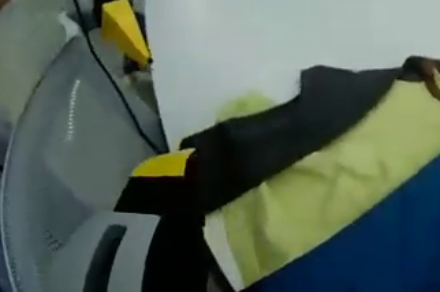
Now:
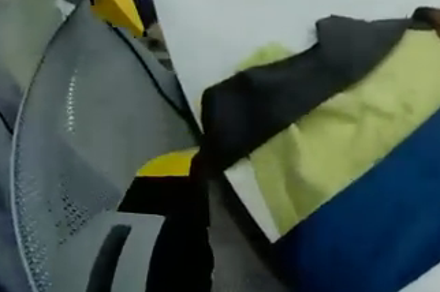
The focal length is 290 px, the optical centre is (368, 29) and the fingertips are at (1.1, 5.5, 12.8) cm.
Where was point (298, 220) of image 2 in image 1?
[261, 276]
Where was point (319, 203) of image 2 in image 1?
[283, 263]
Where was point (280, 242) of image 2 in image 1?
out of view
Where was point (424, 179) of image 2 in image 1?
[392, 245]
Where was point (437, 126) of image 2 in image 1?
[417, 188]
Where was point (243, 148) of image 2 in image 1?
[216, 200]
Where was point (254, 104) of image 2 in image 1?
[229, 157]
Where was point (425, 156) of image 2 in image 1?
[397, 222]
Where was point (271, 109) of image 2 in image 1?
[245, 164]
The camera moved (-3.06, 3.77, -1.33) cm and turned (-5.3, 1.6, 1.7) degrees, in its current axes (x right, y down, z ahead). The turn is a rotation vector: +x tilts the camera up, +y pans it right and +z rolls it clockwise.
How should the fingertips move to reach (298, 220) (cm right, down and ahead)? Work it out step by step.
In image 1: (261, 276)
Lens distortion: too large to triangulate
Estimated depth ≈ 19.1 cm
Right of the camera ≈ -5.7 cm
Down from the camera ≈ 15.4 cm
From the fingertips = (right, down, depth) − fingertips = (-5.7, 15.4, 19.1) − (1.1, 5.5, 12.8) = (-6.8, 9.9, 6.3) cm
Between the fingers? no
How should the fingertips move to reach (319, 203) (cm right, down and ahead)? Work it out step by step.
In image 1: (283, 263)
Lens distortion: too large to triangulate
Estimated depth ≈ 19.6 cm
Right of the camera ≈ -3.9 cm
Down from the camera ≈ 13.8 cm
From the fingertips = (right, down, depth) − fingertips = (-3.9, 13.8, 19.6) − (1.1, 5.5, 12.8) = (-5.0, 8.3, 6.8) cm
Between the fingers? no
